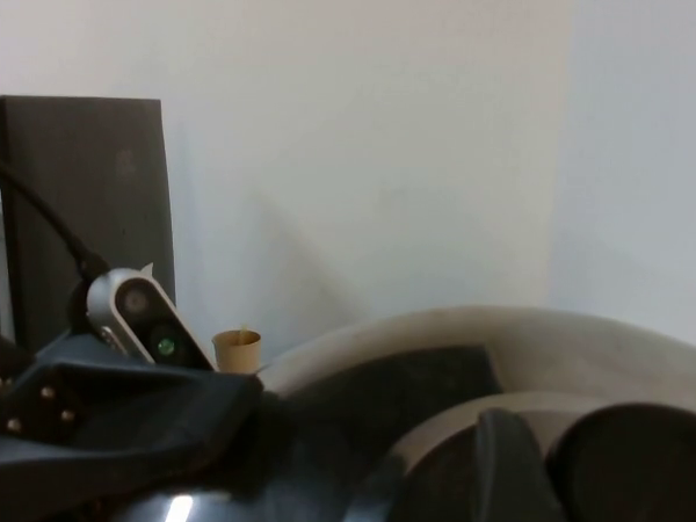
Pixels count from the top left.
The distance from the camera to the knob seen at <644, 470> is 11 centimeters.
The distance from the camera to pixel <630, 305> is 87 centimeters.
The distance from the camera to the dark panel seen at <87, 202> is 59 centimeters.
The distance from the camera to pixel <353, 253> is 104 centimeters.
The distance from the camera to pixel <288, 305> is 108 centimeters.
The distance from the camera to pixel <190, 251> is 105 centimeters.
With pixel <536, 514> set to zero depth, pixel <383, 101> sits at 89 centimeters.
Pixel <236, 71> is at a depth of 98 centimeters.
